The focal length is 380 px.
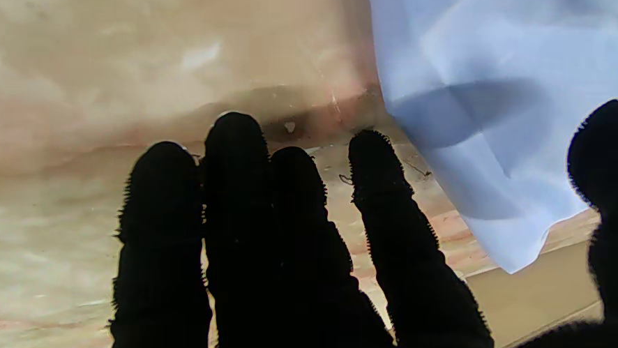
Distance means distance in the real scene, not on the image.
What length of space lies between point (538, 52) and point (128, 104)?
0.414ft

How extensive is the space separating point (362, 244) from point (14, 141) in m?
0.172

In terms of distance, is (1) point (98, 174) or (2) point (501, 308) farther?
(2) point (501, 308)

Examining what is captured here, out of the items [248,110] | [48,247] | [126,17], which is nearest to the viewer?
[126,17]

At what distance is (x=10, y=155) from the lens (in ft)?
0.406

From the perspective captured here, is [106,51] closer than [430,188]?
Yes

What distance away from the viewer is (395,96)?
118mm

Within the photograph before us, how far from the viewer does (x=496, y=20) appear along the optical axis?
0.101 meters

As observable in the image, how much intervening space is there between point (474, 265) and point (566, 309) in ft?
0.369

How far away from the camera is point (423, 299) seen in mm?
97

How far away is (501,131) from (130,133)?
0.127 metres

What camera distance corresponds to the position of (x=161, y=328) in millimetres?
86

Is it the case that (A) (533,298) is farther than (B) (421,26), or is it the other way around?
(A) (533,298)

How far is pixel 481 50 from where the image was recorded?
0.108 metres

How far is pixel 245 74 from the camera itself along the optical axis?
0.371 ft

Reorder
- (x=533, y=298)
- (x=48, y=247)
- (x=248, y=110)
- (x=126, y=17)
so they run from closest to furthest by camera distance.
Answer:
1. (x=126, y=17)
2. (x=248, y=110)
3. (x=48, y=247)
4. (x=533, y=298)

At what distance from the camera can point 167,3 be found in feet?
0.298

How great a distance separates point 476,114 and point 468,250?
8.87 inches

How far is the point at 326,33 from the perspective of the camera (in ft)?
0.346

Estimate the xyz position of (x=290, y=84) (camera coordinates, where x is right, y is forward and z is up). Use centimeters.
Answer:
(-0.5, 11.9, 2.8)

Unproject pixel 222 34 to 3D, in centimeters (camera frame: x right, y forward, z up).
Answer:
(-2.2, 10.1, 3.7)

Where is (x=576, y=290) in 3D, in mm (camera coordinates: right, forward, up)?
(280, 381, -122)

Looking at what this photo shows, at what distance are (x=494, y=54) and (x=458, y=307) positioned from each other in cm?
7.4
